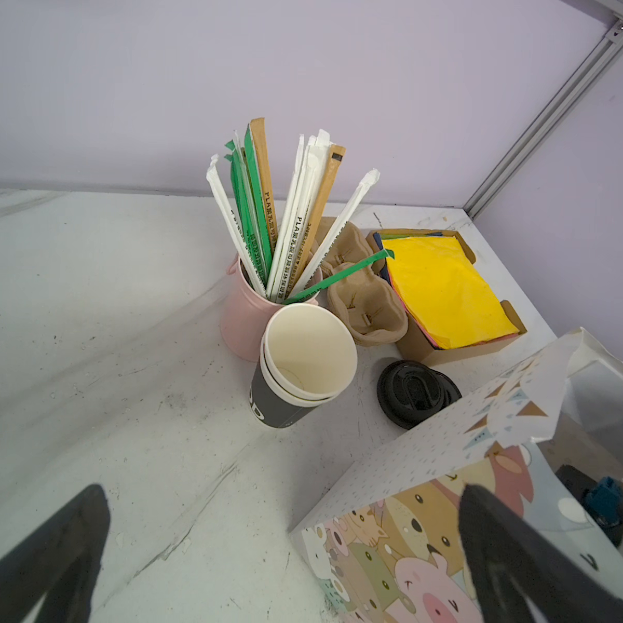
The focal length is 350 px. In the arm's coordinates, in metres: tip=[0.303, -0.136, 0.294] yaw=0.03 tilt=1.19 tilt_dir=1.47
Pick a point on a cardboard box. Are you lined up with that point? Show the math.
Cardboard box: pixel (414, 344)
Where the gripper would land if lowered straight down: (190, 583)
Offset right in the picture ~ 0.257 m
Offset up in the picture ~ 0.252 m
Picture right, in the arm's axes = (cos(yaw), sin(yaw)) = (cos(0.03), sin(0.03)) = (1.000, 0.030)
Picture up, in the arm's axes = (-sin(yaw), cos(yaw)) = (-0.030, 1.000)
Move = offset right * picture right + offset up * picture up = 0.257 * (1.000, 0.030) + 0.252 * (-0.030, 1.000) = (0.249, 0.260) m
Target = tip + move = (0.303, -0.136) + (0.249, 0.260) = (0.552, 0.124) m
Length of the move = sqrt(0.249**2 + 0.260**2) = 0.360 m
Lined up (within 0.02 m)? 0.360 >= 0.02, so no
